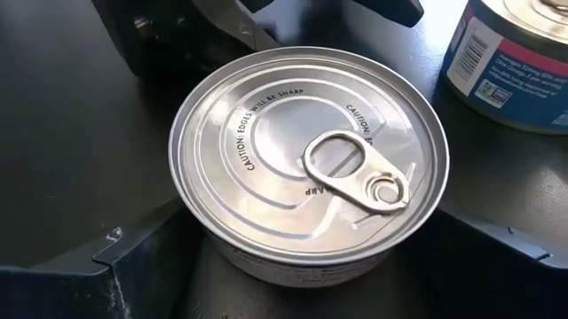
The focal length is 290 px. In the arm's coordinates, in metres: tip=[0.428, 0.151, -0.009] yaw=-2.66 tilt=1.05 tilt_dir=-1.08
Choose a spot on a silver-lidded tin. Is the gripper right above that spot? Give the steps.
Silver-lidded tin: at (280, 122)
Going straight down, the gripper lands at: (310, 209)
Error right in the picture ≈ -0.011 m
Error up in the picture ≈ 0.012 m
Picture right, in the arm's axes = (cos(yaw), sin(yaw)) = (cos(-2.66), sin(-2.66)) = (-0.886, -0.463)
Picture up, in the arm's axes = (-sin(yaw), cos(yaw)) = (0.463, -0.886)
Move = error right × picture right + error up × picture up = -0.011 × (-0.886, -0.463) + 0.012 × (0.463, -0.886) = (0.015, -0.006) m
Target = tip + move = (0.428, 0.151) + (0.015, -0.006) = (0.443, 0.145) m
Distance to move = √(0.015² + (-0.006)²) = 0.016 m
Lined up (within 0.02 m)? 0.016 < 0.02, so yes
